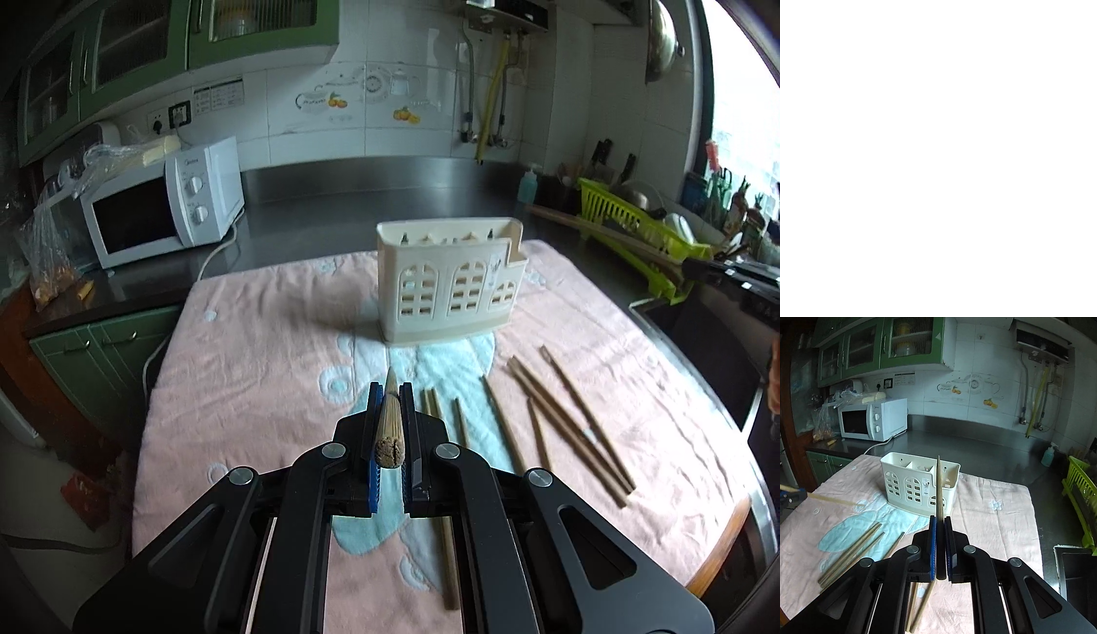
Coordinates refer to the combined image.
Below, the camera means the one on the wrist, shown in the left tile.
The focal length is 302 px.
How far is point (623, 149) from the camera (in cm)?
74.5
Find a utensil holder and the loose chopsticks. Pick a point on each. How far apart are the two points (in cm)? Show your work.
Utensil holder: pixel (451, 283), depth ≈ 34.1 cm
Loose chopsticks: pixel (561, 415), depth ≈ 29.9 cm
Gap across the image ≈ 20.1 cm
Depth gap = 34.1 - 29.9 = 4.2 cm
Straight-line distance = √(gap across the image² + depth gap²) = √(20.1² + 4.2²) = 20.5 cm
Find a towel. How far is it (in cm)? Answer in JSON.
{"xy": [254, 351], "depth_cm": 36.6}
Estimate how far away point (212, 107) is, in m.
0.672
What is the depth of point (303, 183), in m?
0.932
